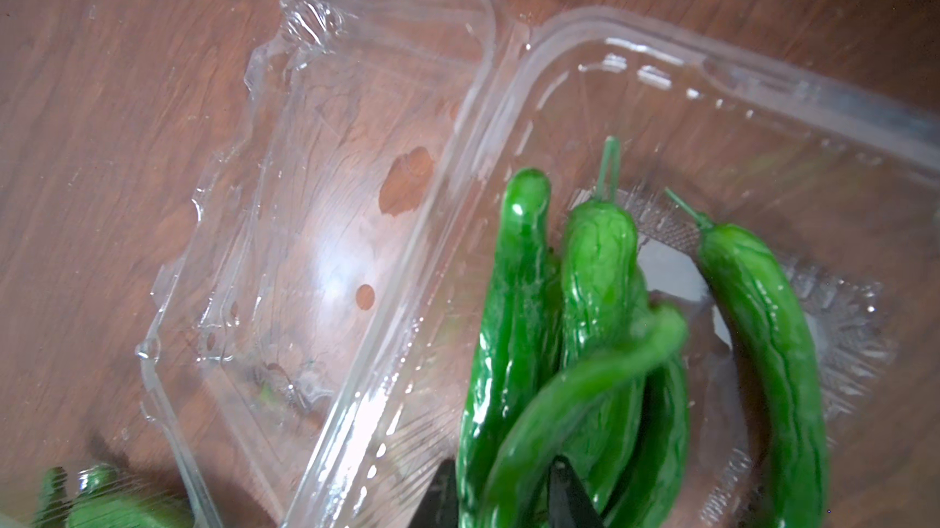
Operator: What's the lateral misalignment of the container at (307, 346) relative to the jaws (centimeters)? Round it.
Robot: Left 9cm
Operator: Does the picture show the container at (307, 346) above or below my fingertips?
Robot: Above
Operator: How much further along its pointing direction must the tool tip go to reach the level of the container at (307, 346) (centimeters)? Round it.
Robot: ~6cm
